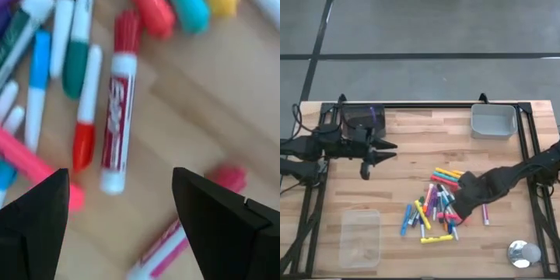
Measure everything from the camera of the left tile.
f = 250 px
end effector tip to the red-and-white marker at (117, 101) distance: 7.0 cm.
